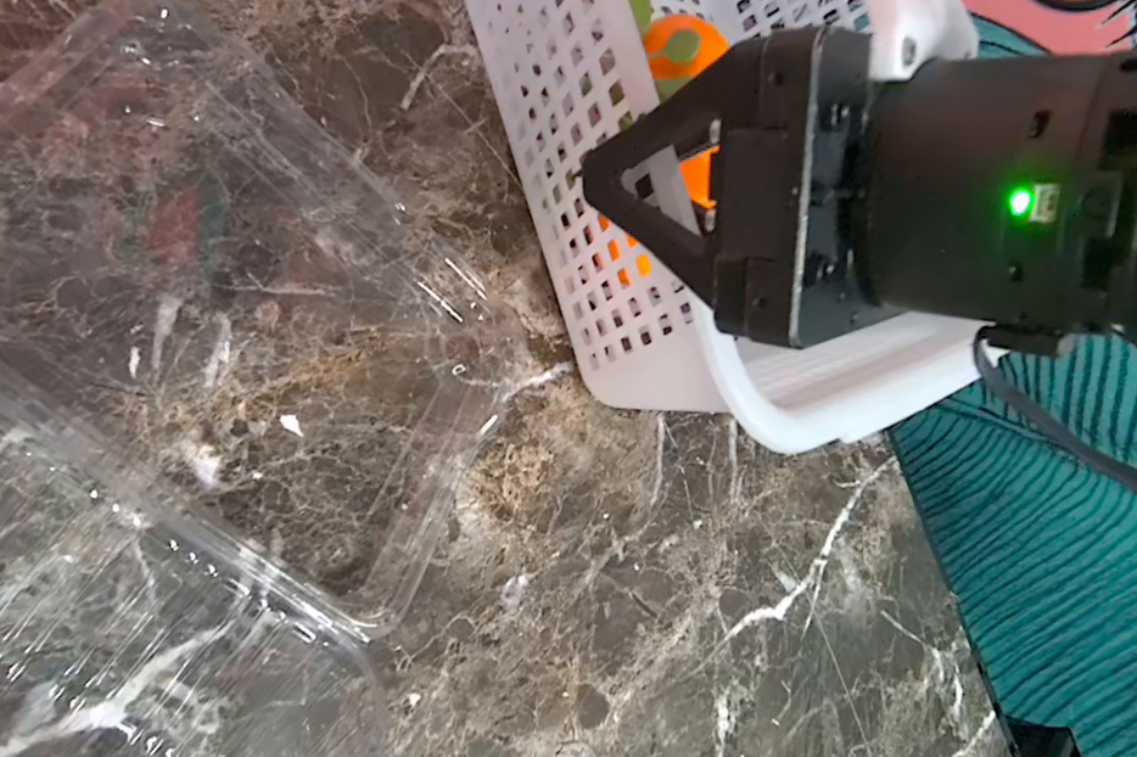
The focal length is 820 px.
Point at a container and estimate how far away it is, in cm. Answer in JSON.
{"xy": [134, 223], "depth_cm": 25.7}
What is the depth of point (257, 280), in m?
0.278
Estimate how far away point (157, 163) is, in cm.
26.5
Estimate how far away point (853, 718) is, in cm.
43.6
